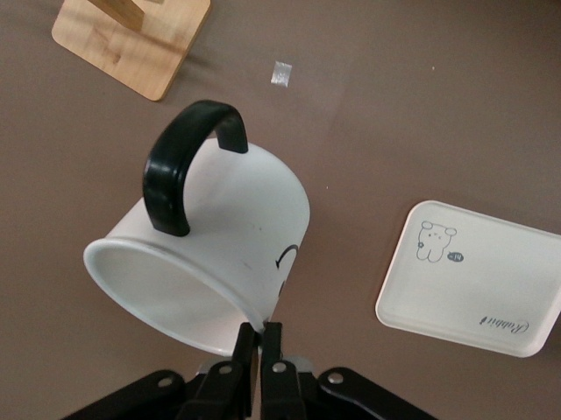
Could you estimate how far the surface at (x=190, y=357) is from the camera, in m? approx. 0.577m
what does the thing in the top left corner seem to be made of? light-coloured wood
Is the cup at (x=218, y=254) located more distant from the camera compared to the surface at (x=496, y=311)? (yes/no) no
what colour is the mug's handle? the handle is black.
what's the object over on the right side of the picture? it's a shallow white tray with a little cartoon animal drawn on it.
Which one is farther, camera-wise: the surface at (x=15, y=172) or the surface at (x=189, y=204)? the surface at (x=15, y=172)
